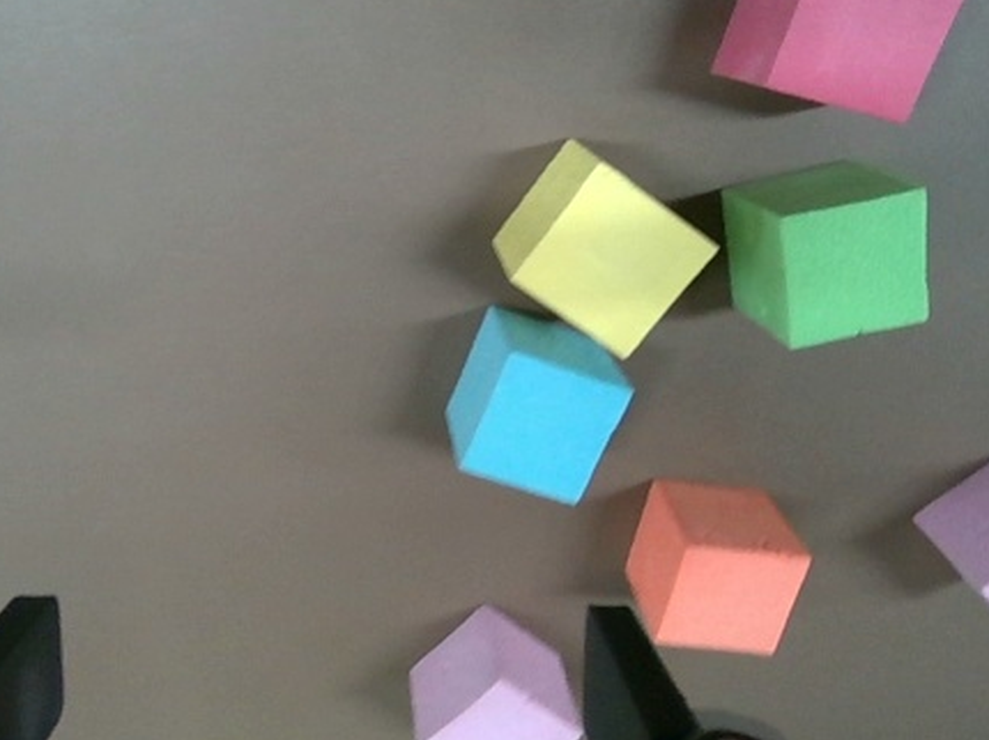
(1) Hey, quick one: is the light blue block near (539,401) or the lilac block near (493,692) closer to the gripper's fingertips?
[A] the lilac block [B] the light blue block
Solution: [B]
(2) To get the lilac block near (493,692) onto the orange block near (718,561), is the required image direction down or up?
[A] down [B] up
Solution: [B]
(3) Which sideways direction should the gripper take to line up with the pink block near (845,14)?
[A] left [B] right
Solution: [B]
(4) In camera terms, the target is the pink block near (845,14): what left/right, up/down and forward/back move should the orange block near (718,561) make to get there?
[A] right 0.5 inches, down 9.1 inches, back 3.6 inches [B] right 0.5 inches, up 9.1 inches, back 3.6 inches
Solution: [B]
